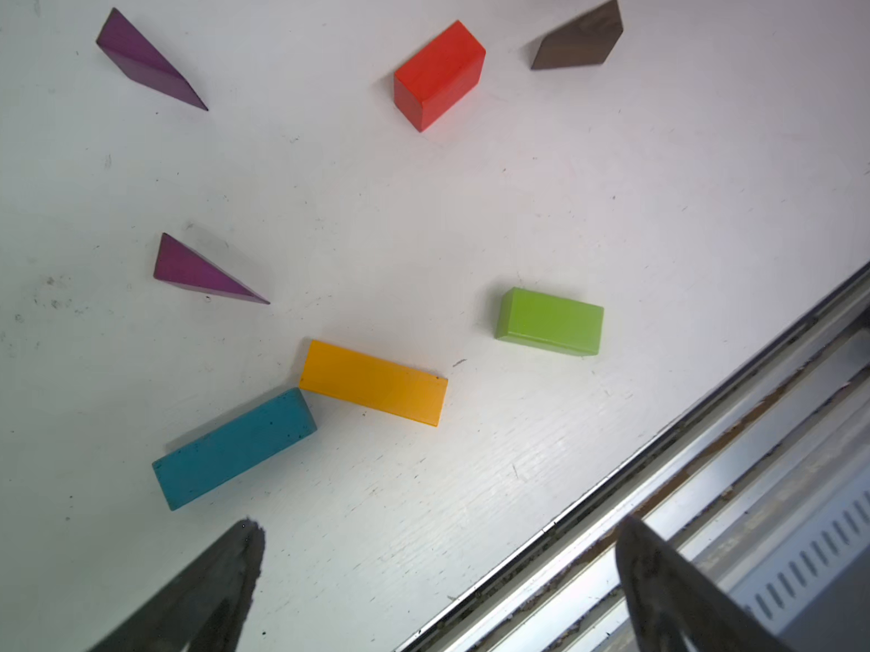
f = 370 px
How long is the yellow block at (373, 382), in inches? 3.5 inches
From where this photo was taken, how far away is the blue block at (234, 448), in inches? 8.8 inches
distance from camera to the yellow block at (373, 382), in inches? 9.2 inches
